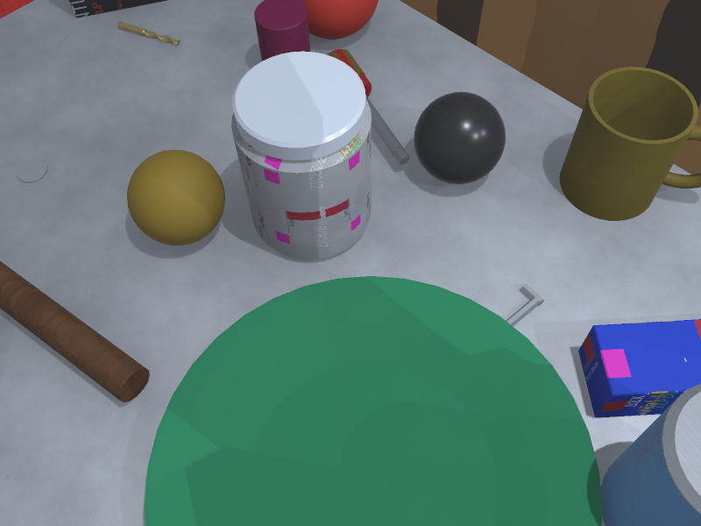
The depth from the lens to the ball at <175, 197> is 46 centimetres.
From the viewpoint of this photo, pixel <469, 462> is 42 centimetres away.
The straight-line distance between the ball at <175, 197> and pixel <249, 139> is 8 centimetres.
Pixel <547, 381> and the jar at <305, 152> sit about 20 centimetres from each other.
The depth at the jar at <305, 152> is 41 centimetres.
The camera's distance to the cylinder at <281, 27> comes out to 55 centimetres.
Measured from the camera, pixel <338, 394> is 44 centimetres away.
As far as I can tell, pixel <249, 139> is 41 centimetres from the camera.
